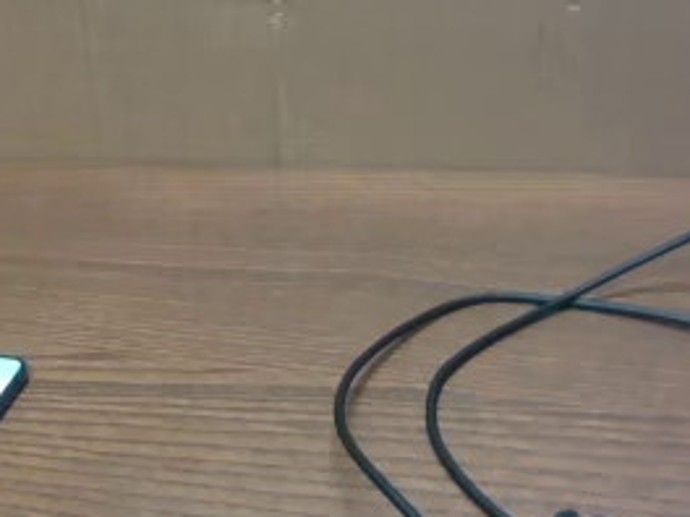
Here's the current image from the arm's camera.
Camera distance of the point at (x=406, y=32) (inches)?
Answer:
23.4
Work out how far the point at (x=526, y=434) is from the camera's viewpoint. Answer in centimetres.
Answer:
38.7
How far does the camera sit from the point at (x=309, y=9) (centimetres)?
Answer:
59.7
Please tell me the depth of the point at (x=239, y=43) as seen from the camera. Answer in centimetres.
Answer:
61.6
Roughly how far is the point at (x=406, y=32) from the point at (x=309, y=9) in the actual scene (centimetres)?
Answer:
6.8
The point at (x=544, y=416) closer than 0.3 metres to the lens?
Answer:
nope
